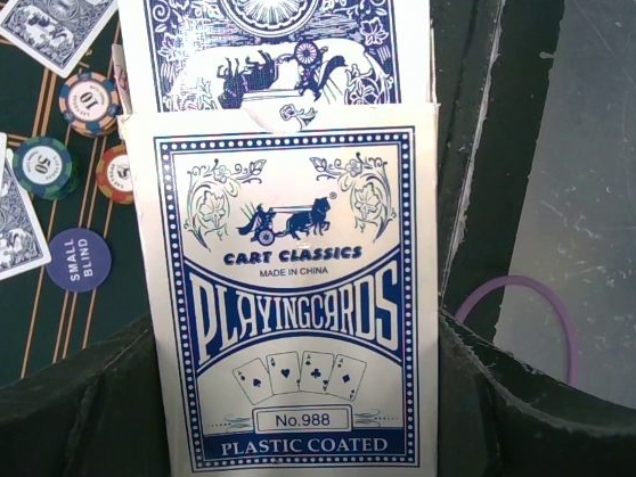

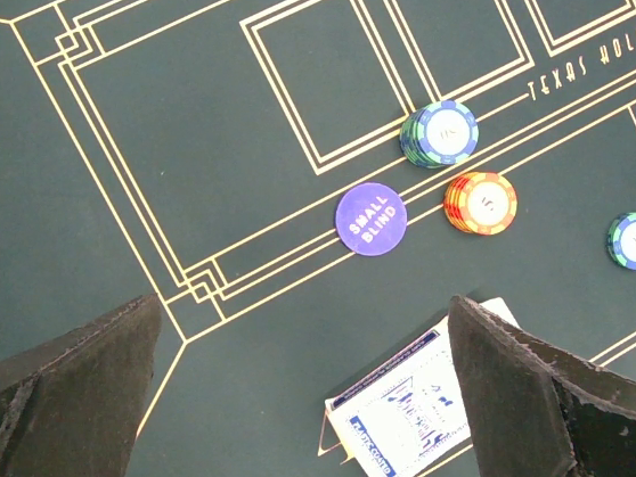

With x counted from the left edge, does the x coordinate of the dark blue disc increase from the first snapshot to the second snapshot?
yes
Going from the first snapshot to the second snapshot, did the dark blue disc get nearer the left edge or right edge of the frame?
right edge
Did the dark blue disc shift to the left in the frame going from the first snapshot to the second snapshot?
no
